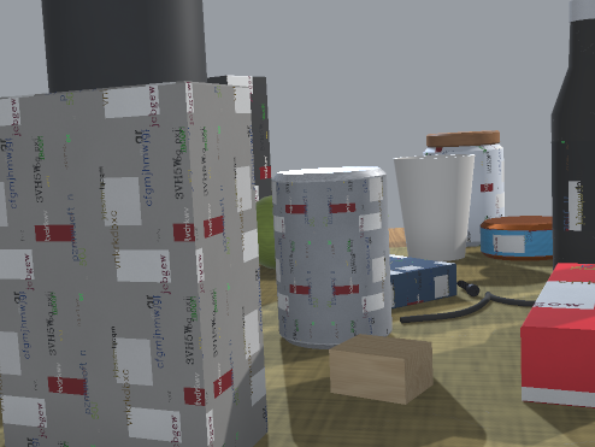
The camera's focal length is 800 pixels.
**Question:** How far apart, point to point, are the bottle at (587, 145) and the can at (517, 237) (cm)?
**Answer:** Approx. 13.7 cm

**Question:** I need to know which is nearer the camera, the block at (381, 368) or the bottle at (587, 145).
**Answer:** The block

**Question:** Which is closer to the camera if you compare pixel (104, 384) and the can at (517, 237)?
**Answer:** Pixel (104, 384)

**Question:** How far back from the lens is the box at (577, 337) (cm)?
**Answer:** Approx. 38.5 cm

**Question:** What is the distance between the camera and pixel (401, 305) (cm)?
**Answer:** Approx. 61.4 cm

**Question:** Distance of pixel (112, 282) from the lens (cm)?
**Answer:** Approx. 31.0 cm

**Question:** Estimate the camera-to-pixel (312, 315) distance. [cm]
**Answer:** Approx. 50.0 cm

